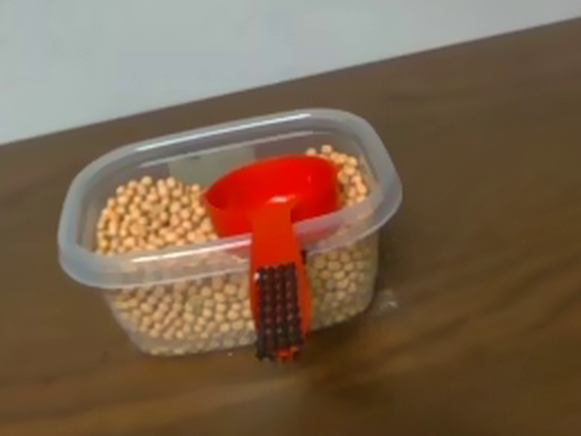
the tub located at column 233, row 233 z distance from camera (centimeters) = 32.7
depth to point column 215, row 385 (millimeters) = 339
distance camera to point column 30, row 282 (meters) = 0.430
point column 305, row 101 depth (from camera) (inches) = 22.9
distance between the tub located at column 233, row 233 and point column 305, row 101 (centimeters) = 27.6
